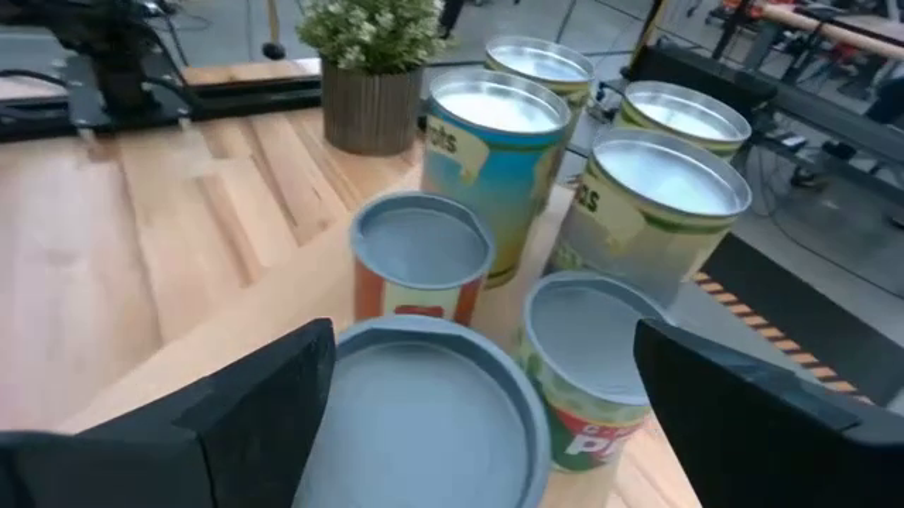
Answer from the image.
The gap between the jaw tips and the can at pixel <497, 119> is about 5.0 inches.
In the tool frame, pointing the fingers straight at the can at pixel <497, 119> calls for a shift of 0.5 inches to the right and 1.6 inches up.
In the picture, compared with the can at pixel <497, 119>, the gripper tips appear lower.
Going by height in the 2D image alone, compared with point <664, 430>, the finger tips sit higher.
